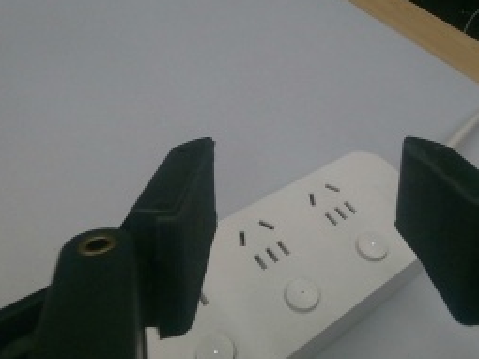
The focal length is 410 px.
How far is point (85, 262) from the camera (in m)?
0.059
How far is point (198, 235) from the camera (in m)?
0.080
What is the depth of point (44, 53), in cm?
32.8
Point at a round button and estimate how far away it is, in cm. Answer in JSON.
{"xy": [216, 344], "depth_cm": 15.6}
